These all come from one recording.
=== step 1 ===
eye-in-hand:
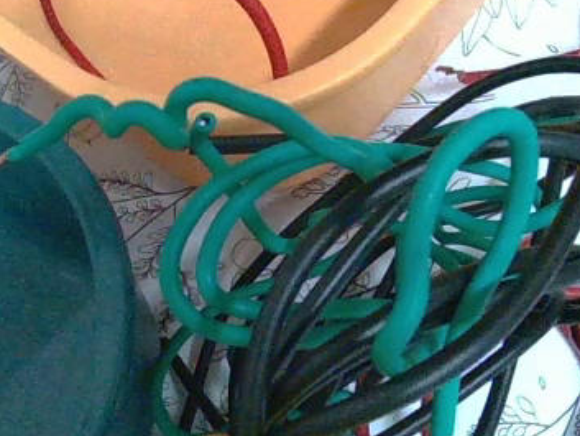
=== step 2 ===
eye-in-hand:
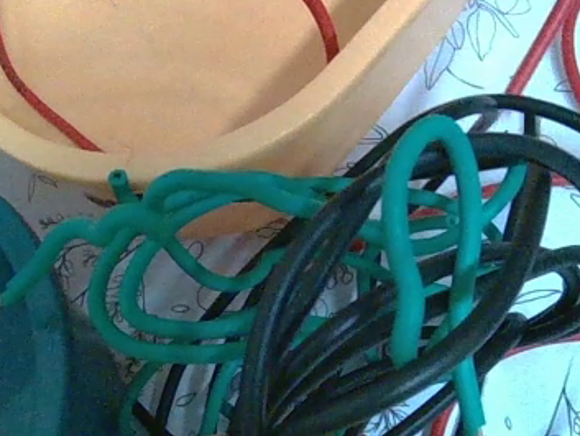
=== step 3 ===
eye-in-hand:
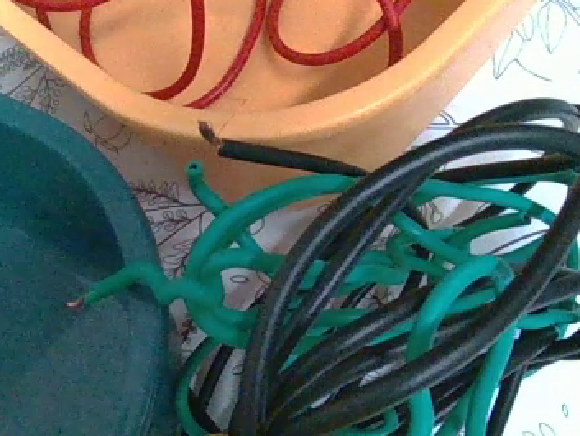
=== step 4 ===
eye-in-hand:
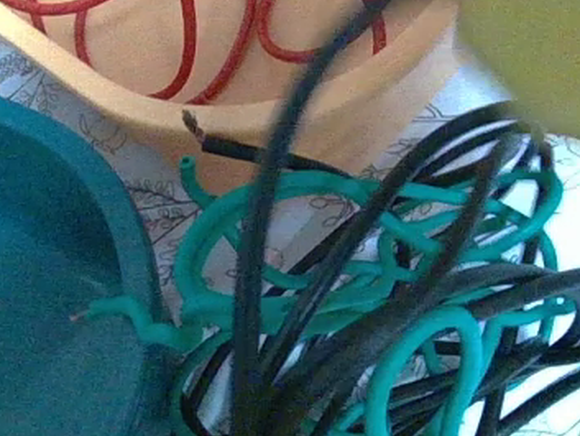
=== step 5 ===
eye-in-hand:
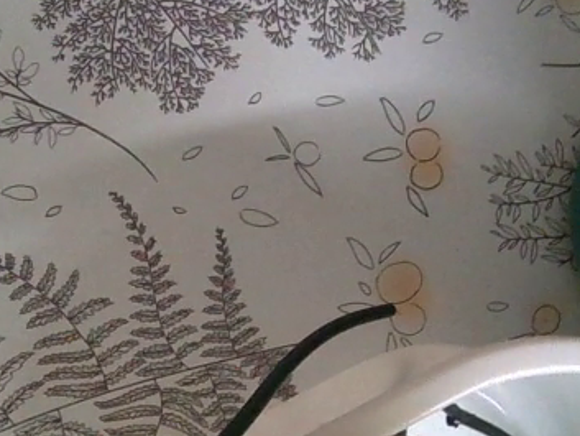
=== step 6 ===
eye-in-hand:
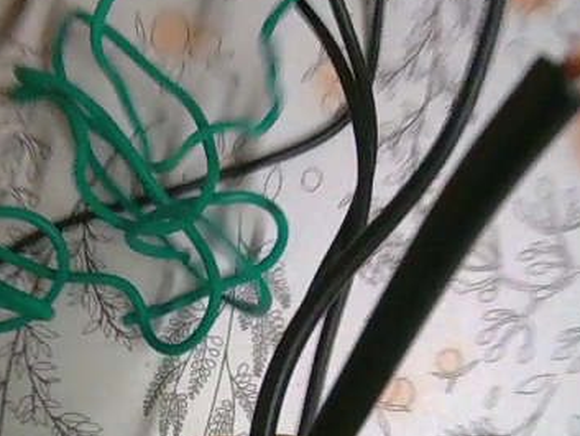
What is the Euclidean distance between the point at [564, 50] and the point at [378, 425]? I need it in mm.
123 mm
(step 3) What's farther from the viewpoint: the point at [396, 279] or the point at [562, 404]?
The point at [562, 404]
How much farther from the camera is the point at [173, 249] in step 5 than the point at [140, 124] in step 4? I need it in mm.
39 mm
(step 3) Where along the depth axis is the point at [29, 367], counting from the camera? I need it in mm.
164 mm
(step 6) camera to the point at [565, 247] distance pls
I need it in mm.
190 mm
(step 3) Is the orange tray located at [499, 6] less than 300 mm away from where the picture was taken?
Yes
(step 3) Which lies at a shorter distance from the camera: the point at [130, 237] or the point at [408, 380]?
The point at [408, 380]
